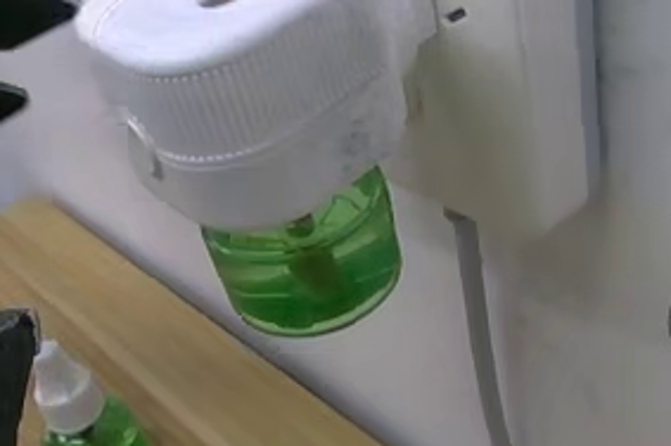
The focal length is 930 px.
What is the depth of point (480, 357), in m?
0.325
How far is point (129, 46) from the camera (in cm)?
17.1
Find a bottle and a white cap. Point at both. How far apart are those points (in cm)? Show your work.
Bottle: pixel (93, 440), depth ≈ 40.9 cm
White cap: pixel (67, 392), depth ≈ 39.9 cm
Gap in the image plane ≈ 2.5 cm
Depth gap = 40.9 - 39.9 = 1.0 cm
Straight-line distance = √(gap in the image plane² + depth gap²) = √(2.5² + 1.0²) = 2.7 cm
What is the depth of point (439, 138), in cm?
23.8
